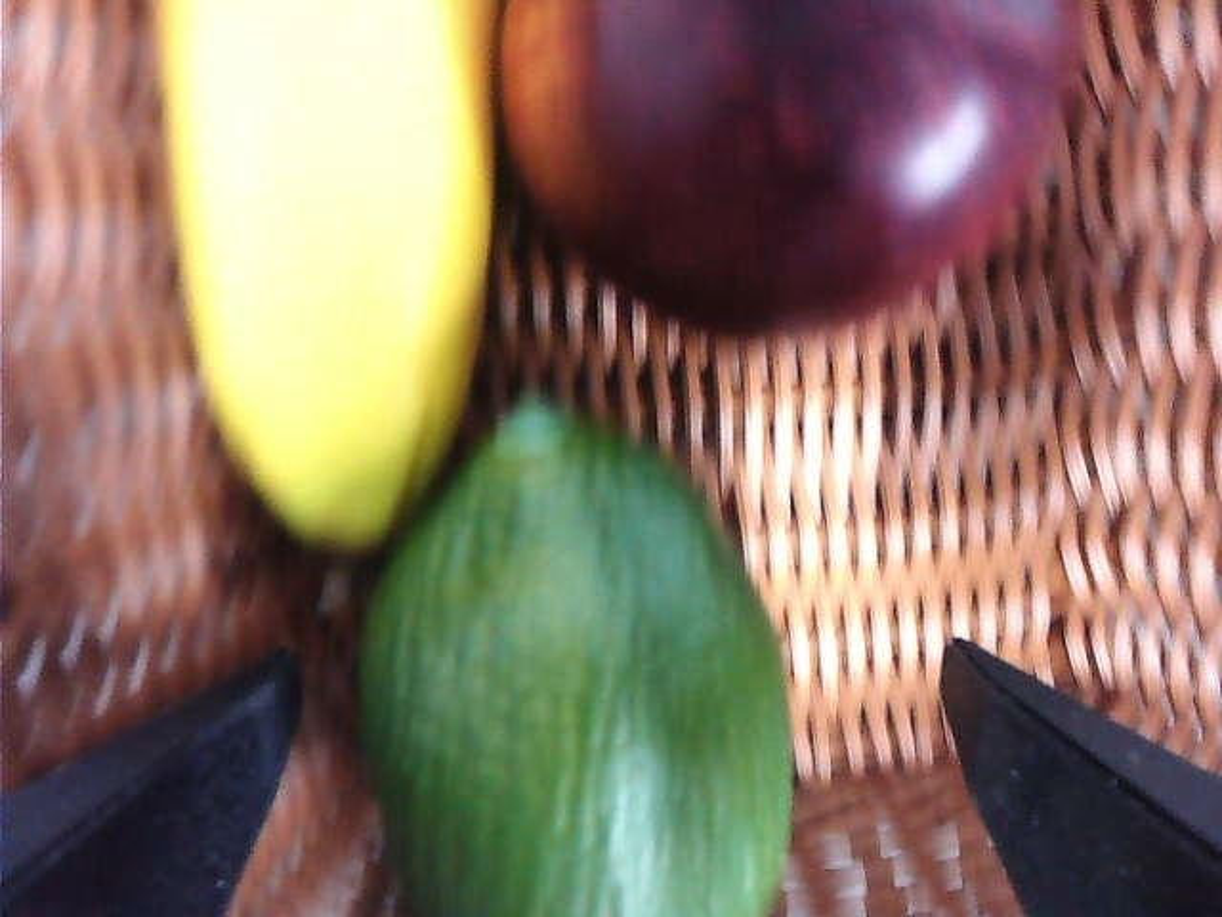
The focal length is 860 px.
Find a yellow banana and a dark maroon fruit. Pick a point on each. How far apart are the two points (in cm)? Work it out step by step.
Yellow banana: pixel (327, 251), depth ≈ 10.2 cm
Dark maroon fruit: pixel (783, 134), depth ≈ 9.0 cm
Difference across the image ≈ 5.2 cm
Depth difference = 10.2 − 9.0 = 1.2 cm
Total distance = √(difference across the image² + depth difference²) = √(5.2² + 1.2²) = 5.3 cm
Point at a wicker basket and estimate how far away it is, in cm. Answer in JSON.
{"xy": [917, 497], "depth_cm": 16.3}
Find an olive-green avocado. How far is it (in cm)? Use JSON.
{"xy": [575, 669], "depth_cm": 10.0}
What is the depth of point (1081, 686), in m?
0.162
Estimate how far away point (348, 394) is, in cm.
10.6
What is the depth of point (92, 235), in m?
0.104
